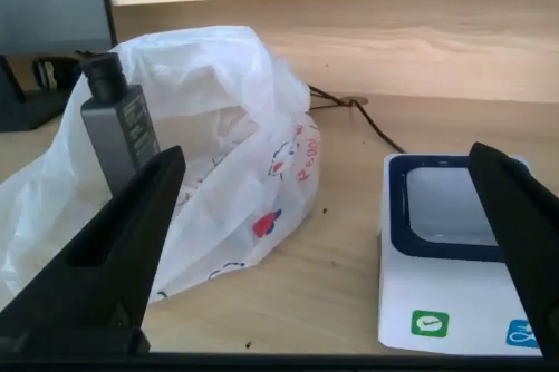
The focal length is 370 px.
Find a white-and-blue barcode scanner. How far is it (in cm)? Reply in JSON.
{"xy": [454, 248], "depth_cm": 19.5}
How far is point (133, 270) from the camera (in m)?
0.086
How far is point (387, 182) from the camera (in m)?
0.247
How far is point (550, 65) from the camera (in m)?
0.486
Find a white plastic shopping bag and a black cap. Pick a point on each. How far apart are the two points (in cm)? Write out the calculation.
White plastic shopping bag: pixel (270, 183), depth ≈ 29.8 cm
Black cap: pixel (105, 76), depth ≈ 33.5 cm
Offset across the image ≈ 18.3 cm
Depth offset = 33.5 − 29.8 = 3.7 cm
Straight-line distance = √(offset across the image² + depth offset²) = √(18.3² + 3.7²) = 18.7 cm
